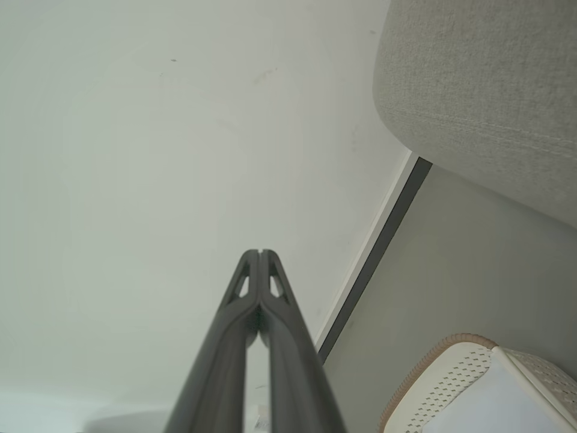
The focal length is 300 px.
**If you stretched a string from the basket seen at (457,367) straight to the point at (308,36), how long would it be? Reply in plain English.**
59.4 centimeters

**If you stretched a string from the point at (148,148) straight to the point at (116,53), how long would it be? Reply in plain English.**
16.9 centimeters

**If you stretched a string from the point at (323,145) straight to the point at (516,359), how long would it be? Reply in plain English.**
48.1 centimeters

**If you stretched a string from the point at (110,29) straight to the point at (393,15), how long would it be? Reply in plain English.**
46.3 centimeters

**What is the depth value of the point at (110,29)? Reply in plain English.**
Estimated at 49.4 centimeters.

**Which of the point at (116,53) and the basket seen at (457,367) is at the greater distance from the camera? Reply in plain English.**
Farther: the point at (116,53)

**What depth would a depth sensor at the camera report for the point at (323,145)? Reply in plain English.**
I'd estimate 64.4 centimeters.

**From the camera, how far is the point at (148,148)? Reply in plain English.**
The camera is 58.1 centimeters from the point at (148,148).

